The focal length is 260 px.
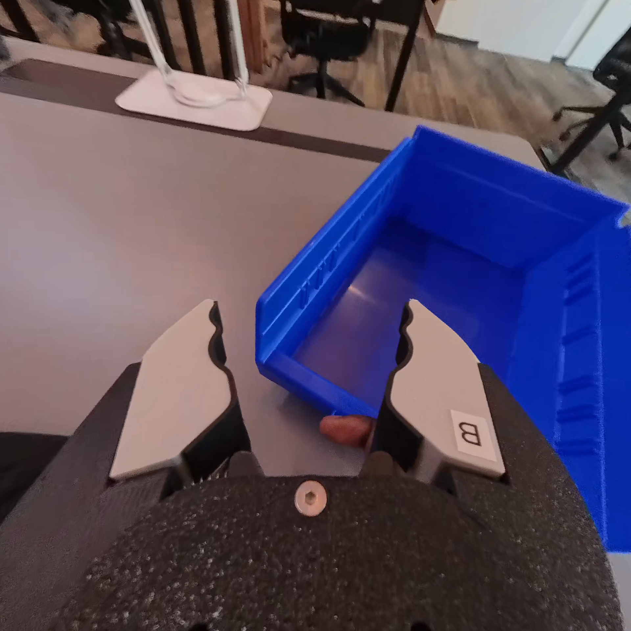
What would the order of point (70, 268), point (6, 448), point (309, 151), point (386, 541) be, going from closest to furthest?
point (386, 541), point (6, 448), point (70, 268), point (309, 151)

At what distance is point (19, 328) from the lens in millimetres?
225

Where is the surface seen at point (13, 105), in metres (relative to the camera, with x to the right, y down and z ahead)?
(-0.442, -0.307, 0.388)

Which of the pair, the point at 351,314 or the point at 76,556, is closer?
the point at 76,556

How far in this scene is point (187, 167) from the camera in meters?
0.363

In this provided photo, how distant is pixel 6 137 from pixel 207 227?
313 millimetres

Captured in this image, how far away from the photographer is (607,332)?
0.617 feet

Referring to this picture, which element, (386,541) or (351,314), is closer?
(386,541)

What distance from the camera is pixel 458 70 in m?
2.810

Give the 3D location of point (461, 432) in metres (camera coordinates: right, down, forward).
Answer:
(0.037, 0.029, 0.066)

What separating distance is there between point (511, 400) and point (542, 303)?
26.2 centimetres

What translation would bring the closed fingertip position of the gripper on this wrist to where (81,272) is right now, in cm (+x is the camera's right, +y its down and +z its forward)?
(-22.8, -3.4, 11.5)

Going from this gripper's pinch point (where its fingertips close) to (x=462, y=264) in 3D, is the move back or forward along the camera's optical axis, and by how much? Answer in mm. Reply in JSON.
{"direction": "forward", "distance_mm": 181}

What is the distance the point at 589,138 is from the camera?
5.475 feet

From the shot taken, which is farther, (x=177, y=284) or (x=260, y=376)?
(x=177, y=284)

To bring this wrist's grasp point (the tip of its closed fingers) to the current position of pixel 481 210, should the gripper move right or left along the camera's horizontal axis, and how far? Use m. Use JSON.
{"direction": "right", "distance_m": 0.192}

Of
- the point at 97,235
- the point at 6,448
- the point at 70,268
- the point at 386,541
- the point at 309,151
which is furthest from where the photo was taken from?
the point at 309,151

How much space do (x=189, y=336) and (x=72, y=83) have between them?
63.7 cm

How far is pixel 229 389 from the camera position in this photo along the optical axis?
76 millimetres

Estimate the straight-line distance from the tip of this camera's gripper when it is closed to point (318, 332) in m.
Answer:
0.112

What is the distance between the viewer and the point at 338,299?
0.277 m

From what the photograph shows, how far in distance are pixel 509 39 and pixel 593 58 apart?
105.2cm

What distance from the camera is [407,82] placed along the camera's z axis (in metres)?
2.480

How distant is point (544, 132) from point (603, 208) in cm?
296.4

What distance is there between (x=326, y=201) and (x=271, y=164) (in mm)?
106

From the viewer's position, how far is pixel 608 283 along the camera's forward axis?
0.211 metres

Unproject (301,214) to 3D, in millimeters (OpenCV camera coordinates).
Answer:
(-18, -130, 340)
